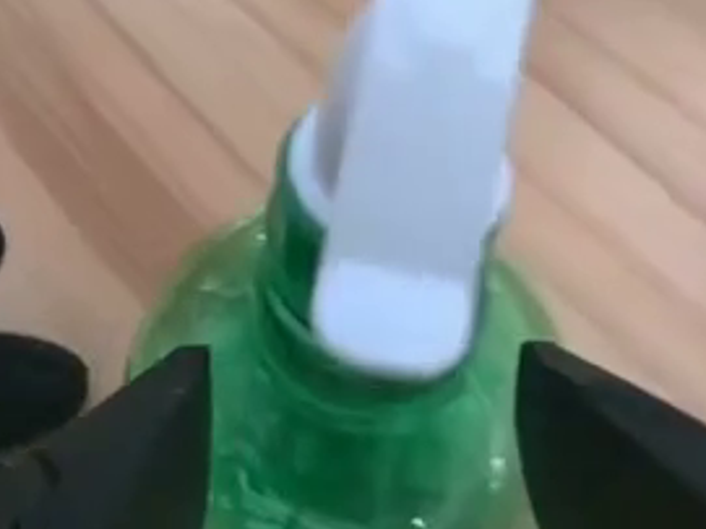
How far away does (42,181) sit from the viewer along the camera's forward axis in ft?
0.78

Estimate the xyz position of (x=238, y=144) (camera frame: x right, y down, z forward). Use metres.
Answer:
(-0.035, -0.036, 0.251)

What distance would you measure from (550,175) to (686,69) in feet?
0.23

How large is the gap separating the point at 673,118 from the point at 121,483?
0.25 metres

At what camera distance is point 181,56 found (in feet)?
0.88

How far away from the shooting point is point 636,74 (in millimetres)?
281

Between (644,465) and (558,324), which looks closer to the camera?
(644,465)

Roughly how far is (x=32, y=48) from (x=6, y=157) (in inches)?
1.74

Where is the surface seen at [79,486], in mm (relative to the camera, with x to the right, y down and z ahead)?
(-22, 17, 66)

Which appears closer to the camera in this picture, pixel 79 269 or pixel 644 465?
pixel 644 465

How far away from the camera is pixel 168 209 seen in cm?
23.7

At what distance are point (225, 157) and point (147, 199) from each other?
27 mm

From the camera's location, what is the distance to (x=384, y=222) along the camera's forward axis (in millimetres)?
75

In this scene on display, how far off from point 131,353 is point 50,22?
0.12m

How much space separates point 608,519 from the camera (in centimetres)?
8.6

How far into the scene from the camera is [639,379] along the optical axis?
0.738ft

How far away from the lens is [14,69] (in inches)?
10.16

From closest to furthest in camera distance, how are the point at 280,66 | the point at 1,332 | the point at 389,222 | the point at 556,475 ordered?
1. the point at 389,222
2. the point at 556,475
3. the point at 1,332
4. the point at 280,66

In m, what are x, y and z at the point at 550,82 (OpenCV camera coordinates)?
(0.063, -0.059, 0.276)

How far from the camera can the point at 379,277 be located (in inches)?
2.95

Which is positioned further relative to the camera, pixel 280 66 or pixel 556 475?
pixel 280 66

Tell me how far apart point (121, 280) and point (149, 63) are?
3.12 inches

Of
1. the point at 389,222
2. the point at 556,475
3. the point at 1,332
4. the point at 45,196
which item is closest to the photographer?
the point at 389,222
